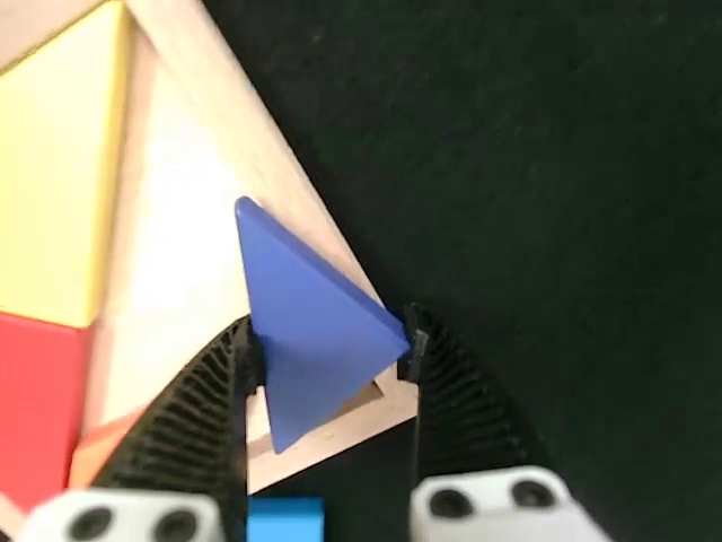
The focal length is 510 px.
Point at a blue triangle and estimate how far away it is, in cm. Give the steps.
Position in the image: (306, 328)
Endpoints: (253, 326), (380, 305)
Size in the image = √((380 - 253)² + (326 - 305)²) = 129 px
Physical size ≈ 3.0 cm
Distance = focal length × physical size / size in the image = 510 × 3.0 / 129 = 11.9 cm
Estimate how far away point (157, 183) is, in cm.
11.7
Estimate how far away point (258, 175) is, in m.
0.11
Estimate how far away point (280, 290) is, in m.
0.11
